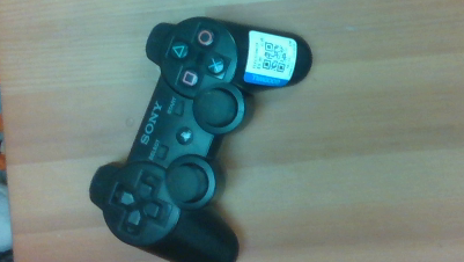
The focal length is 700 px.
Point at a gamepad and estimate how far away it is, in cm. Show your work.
Location: (155, 197)
Edges: (151, 251), (239, 24)
Apparent span = √((239 - 151)² + (251 - 24)²) = 243 px
Actual span ≈ 13.9 cm
Depth = focal length · actual span / apparent span = 700 · 13.9 / 243 = 40.0 cm
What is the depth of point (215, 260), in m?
0.42
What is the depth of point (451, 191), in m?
0.43
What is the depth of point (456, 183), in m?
0.43
